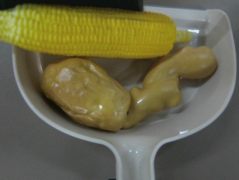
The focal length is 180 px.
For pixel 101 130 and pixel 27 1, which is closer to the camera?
pixel 27 1

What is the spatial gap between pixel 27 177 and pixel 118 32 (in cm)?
17.5

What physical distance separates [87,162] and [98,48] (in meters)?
0.125

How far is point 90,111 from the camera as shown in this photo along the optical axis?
160 millimetres

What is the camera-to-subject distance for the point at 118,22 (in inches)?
6.38

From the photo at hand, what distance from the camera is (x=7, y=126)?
201 mm

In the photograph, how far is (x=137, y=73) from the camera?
219 millimetres

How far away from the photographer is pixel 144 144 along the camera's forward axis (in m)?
0.155

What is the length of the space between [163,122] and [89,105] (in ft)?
0.296

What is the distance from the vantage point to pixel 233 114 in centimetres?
23.0

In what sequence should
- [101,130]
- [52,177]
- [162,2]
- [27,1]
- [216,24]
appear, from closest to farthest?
[27,1], [101,130], [52,177], [216,24], [162,2]

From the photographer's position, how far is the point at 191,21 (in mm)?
225

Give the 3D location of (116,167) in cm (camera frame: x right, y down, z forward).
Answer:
(-0.2, 6.1, 14.4)

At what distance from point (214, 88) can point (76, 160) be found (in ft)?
0.566

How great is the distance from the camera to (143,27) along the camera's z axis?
6.70 inches

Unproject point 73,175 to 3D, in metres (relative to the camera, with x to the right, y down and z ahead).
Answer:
(-0.050, 0.092, 0.200)

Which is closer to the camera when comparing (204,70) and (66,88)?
(66,88)

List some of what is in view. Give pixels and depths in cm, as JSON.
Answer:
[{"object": "beige plastic dustpan", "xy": [222, 94], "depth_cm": 18.7}]
